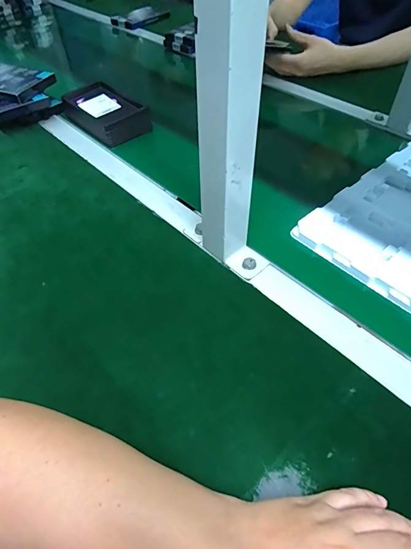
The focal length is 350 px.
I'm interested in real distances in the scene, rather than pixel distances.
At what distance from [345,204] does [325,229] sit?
6.9 cm

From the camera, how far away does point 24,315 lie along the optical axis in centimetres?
38.4

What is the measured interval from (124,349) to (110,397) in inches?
1.93

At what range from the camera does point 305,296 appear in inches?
15.69

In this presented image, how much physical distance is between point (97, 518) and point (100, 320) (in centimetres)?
20.0

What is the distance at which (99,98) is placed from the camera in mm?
664

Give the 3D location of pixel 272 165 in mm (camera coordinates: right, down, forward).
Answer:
(258, -422, 1356)

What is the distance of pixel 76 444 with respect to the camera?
0.235 metres

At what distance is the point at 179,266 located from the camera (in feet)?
1.397

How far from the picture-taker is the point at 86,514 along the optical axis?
0.689 feet

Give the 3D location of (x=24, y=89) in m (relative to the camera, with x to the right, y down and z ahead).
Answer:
(-0.326, -0.333, 0.632)

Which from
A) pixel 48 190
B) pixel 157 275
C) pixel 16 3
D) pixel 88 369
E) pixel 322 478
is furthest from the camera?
pixel 16 3

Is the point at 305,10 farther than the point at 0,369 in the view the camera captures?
Yes

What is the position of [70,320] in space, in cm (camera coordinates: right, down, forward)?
(-14.6, 5.0, 37.9)

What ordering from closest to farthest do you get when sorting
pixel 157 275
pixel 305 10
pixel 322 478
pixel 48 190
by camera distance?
pixel 322 478 → pixel 157 275 → pixel 48 190 → pixel 305 10

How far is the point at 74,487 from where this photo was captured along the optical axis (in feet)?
0.712

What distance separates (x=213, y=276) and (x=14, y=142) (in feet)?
1.588

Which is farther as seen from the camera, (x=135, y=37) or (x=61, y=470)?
(x=135, y=37)

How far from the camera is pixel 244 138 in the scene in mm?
322

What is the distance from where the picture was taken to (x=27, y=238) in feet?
1.537

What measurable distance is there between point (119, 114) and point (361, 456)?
24.49 inches

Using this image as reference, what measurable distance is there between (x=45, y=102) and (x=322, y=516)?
0.728 m

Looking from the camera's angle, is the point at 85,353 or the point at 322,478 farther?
the point at 85,353
